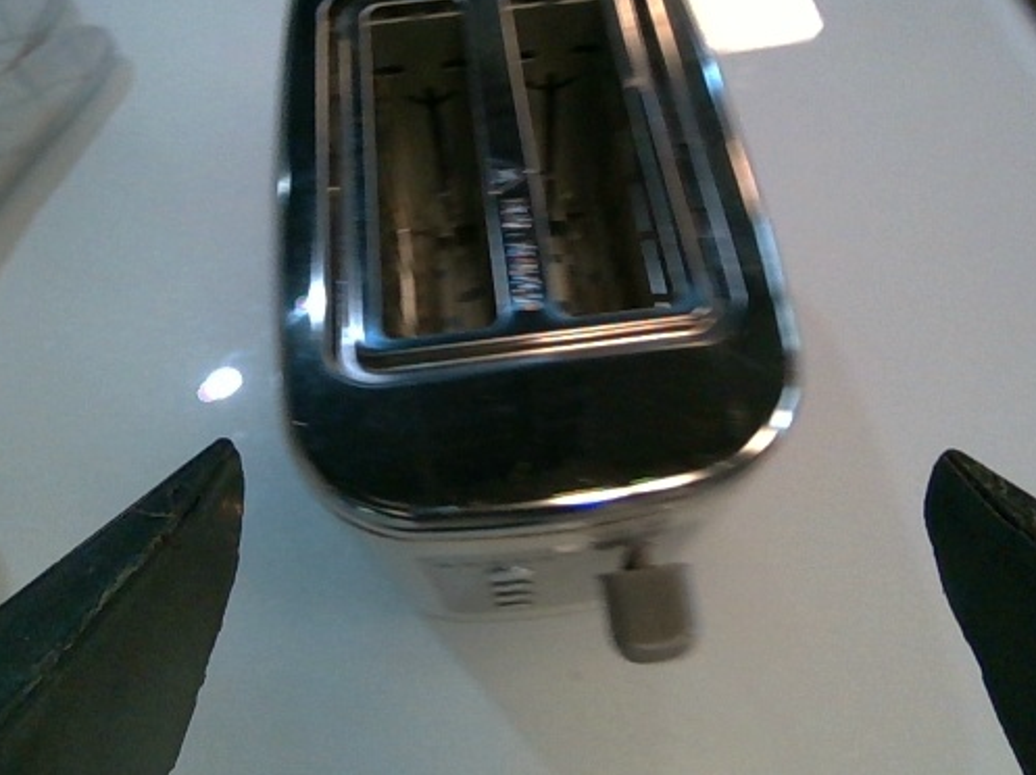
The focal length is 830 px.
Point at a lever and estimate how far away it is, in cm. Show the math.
Pixel: (645, 611)
Edge pixels: (606, 613), (690, 595)
Apparent size = sqrt((690 - 606)^2 + (613 - 595)^2) = 86 px
Physical size: about 2.6 cm
Distance = focal length * physical size / apparent size = 830 * 2.6 / 86 = 25.1 cm
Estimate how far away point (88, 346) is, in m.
0.457
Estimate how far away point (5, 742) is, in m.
0.060
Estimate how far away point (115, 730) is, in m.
0.074
